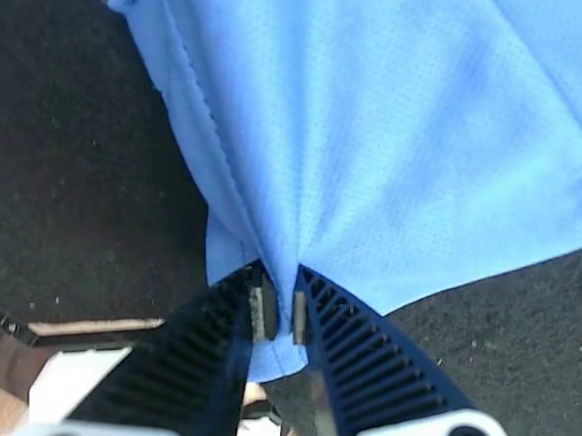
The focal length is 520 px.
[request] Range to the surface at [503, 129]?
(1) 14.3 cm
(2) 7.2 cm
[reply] (1) 14.3 cm
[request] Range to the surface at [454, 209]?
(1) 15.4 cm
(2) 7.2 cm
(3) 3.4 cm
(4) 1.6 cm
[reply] (1) 15.4 cm
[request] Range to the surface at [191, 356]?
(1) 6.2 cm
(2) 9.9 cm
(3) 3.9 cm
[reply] (2) 9.9 cm
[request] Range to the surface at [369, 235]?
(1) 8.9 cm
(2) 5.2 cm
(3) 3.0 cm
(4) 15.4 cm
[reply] (4) 15.4 cm
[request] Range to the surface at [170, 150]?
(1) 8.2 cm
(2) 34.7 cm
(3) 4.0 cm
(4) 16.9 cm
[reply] (4) 16.9 cm
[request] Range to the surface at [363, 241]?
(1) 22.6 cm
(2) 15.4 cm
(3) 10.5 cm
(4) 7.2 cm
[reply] (2) 15.4 cm
